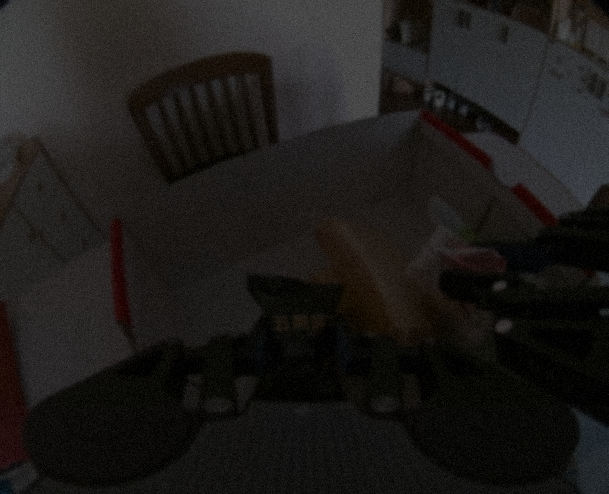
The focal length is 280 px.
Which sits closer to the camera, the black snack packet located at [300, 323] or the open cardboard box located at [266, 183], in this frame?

The black snack packet.

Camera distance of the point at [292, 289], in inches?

Around 5.9 inches.

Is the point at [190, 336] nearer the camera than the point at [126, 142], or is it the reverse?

The point at [190, 336].

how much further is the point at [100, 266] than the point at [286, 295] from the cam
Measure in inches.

Around 5.3 inches.

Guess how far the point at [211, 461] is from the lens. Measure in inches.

Around 1.6 inches.

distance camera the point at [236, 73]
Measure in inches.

Around 28.8 inches.

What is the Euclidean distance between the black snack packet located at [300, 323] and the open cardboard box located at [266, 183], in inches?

Around 4.8 inches.

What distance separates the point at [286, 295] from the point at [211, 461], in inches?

Around 4.2 inches.

